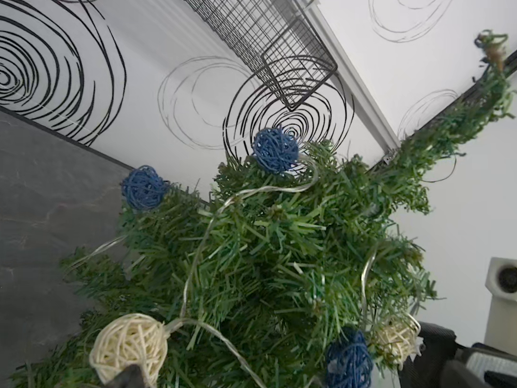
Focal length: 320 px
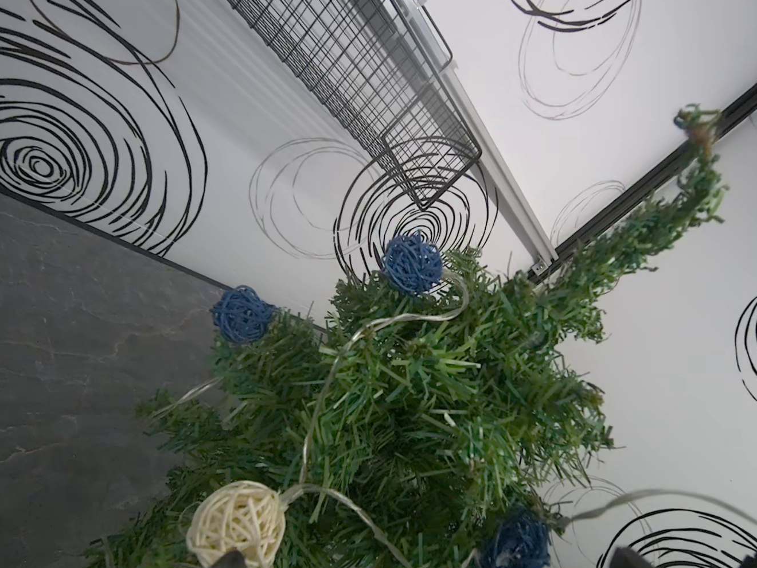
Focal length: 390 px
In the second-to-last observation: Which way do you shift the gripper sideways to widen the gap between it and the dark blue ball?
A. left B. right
B.
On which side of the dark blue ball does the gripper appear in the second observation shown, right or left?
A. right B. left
B.
